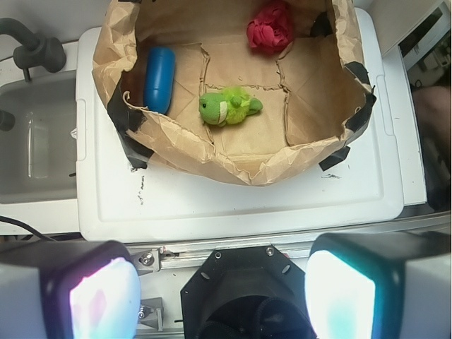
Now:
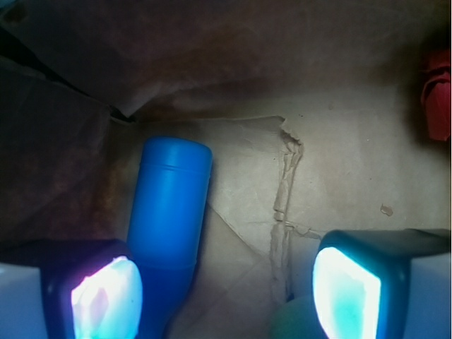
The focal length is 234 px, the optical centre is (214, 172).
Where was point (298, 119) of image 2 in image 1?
[208, 46]
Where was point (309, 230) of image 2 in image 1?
[213, 85]
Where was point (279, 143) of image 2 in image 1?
[201, 54]
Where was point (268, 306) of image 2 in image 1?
[199, 113]
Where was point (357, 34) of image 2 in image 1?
[226, 13]
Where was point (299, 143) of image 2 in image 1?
[208, 54]
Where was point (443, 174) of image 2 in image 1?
[260, 64]
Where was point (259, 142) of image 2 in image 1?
[193, 55]
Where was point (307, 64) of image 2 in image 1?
[210, 24]
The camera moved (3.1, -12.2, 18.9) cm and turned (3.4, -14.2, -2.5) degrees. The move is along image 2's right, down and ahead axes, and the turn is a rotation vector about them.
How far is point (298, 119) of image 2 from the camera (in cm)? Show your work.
In image 1: (208, 46)
Lens distortion: small
Corrected for the turn = (208, 46) rotated by (-3.4, 14.2, 2.5) degrees = (271, 61)
Parallax in y = 61 - 119 = -58 px
Pixels from centre = 61 - 172 = -111 px
Depth = (focal length * move down - pixels from centre * move ahead) / parallax = (234 * (-12.2) - (-111) * 18.9) / (-58) = (-2854.8 - (-2097.9)) / (-58) = -756.9 / (-58) = 13.0 cm
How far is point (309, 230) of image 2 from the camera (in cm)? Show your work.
In image 1: (213, 85)
Lens distortion: small
Corrected for the turn = (213, 85) rotated by (-3.4, 14.2, 2.5) degrees = (275, 99)
Parallax in y = 99 - 230 = -131 px
Pixels from centre = 99 - 172 = -73 px
Depth = (focal length * move down - pixels from centre * move ahead) / parallax = (234 * (-12.2) - (-73) * 18.9) / (-131) = (-2854.8 - (-1379.7)) / (-131) = -1475.1 / (-131) = 11.3 cm
